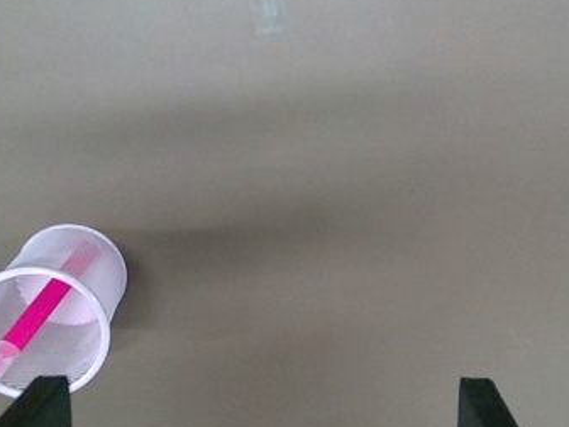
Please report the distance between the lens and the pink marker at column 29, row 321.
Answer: 44.0 centimeters.
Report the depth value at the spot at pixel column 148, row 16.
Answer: 45.8 centimeters.
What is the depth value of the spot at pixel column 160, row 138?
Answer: 48.6 centimeters.
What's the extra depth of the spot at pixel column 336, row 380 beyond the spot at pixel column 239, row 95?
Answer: 7.7 centimeters.
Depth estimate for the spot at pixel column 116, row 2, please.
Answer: 45.3 centimeters.
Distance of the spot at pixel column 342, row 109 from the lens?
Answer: 48.8 centimeters.
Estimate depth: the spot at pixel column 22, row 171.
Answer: 48.7 centimeters.
